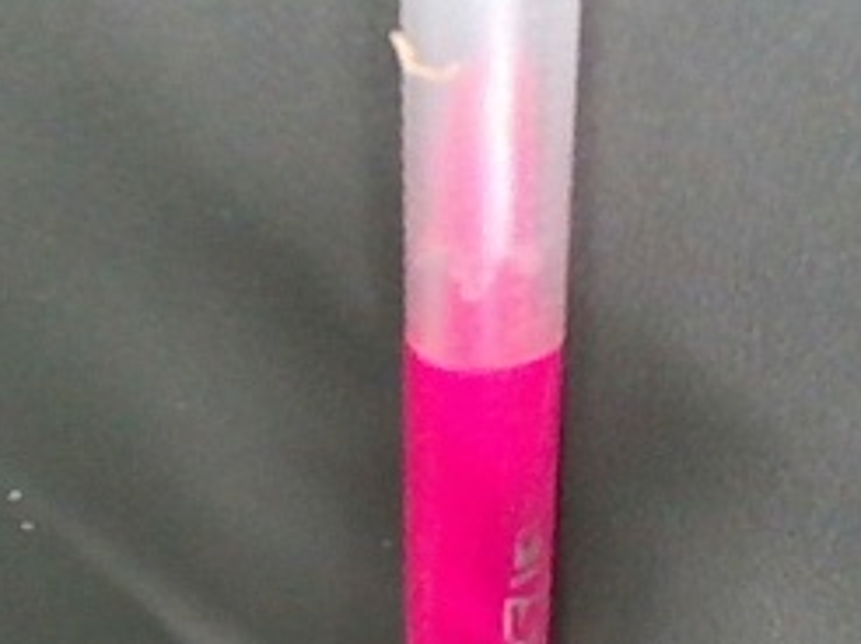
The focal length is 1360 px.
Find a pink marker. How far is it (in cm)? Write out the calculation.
Location: (488, 484)
Endpoints: (404, 498), (558, 505)
Size in the image = sqrt((558 - 404)**2 + (505 - 498)**2) = 154 px
Actual size ~ 1.6 cm
Distance from the camera = focal length * actual size / size in the image = 1360 * 1.6 / 154 = 14.1 cm
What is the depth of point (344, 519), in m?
0.152
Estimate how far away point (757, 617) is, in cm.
14.9
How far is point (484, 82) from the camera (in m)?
0.117
